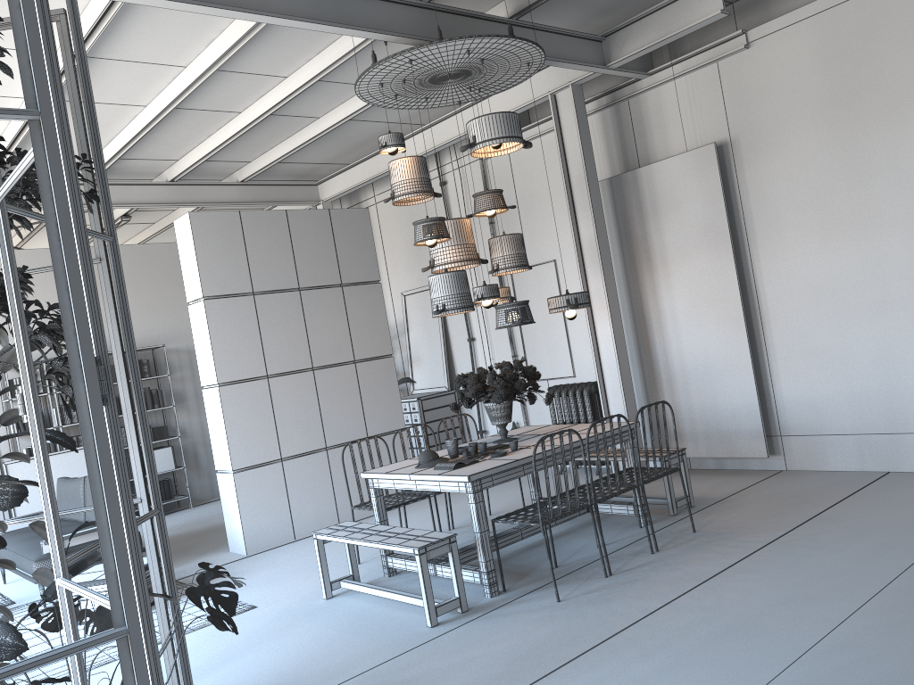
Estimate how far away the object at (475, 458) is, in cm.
571.0
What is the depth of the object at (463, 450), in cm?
600.2
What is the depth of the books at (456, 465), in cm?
541.1
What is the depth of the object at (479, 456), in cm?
561.8
